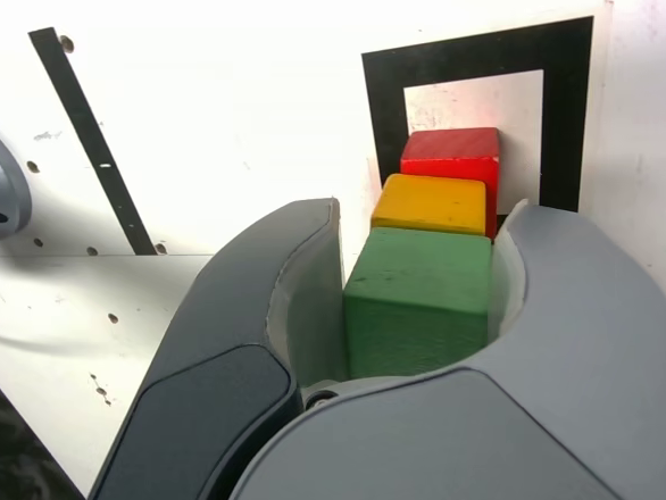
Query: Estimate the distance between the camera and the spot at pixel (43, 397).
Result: 48.8 centimetres
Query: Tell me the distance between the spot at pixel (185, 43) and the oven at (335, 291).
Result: No oven visible
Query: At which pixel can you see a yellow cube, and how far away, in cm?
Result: (432, 206), 16.7 centimetres
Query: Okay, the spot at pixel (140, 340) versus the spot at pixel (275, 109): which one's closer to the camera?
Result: The spot at pixel (275, 109)
